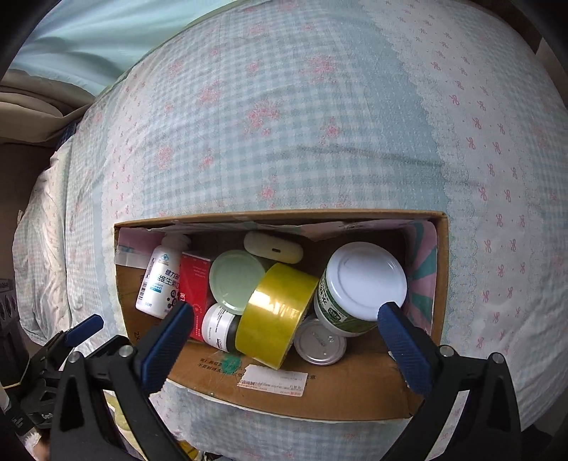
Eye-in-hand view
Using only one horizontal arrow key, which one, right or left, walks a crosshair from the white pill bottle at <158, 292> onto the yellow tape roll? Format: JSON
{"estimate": "right"}
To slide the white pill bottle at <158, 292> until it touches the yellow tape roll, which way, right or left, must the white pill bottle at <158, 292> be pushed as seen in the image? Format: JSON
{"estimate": "right"}
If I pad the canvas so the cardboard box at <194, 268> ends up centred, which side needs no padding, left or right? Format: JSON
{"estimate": "right"}
